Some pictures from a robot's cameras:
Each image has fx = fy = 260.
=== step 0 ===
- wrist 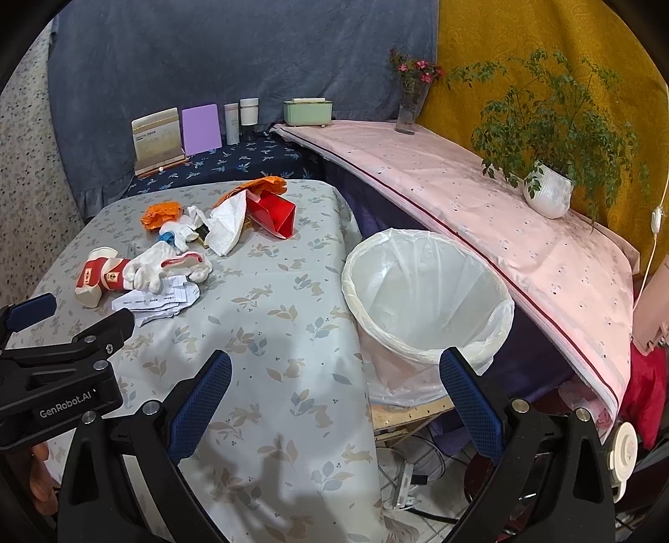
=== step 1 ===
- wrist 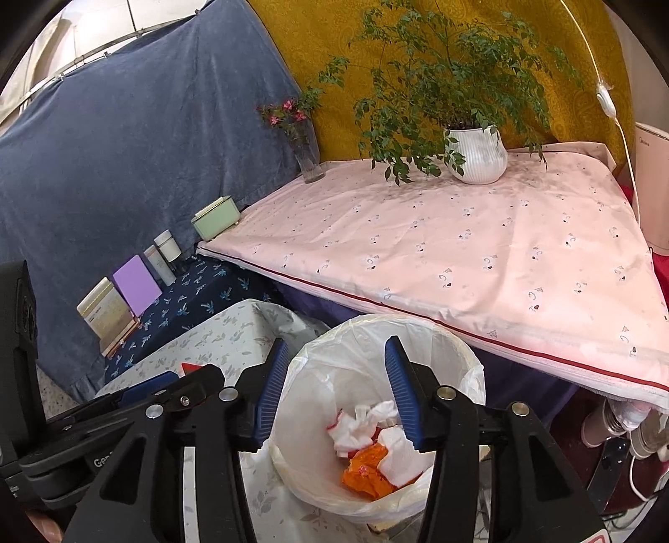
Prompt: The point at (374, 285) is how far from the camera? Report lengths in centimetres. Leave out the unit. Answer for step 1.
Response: 36.4

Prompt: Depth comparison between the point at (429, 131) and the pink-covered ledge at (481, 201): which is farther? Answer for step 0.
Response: point at (429, 131)

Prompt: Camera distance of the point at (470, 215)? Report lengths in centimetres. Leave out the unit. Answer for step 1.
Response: 42.8

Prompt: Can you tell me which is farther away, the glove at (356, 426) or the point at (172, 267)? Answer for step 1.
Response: point at (172, 267)

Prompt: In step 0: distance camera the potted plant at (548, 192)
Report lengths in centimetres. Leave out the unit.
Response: 49.3

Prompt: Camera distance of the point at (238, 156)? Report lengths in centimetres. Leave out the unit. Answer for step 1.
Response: 103.6

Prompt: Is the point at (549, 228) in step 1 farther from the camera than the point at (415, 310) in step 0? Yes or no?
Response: no

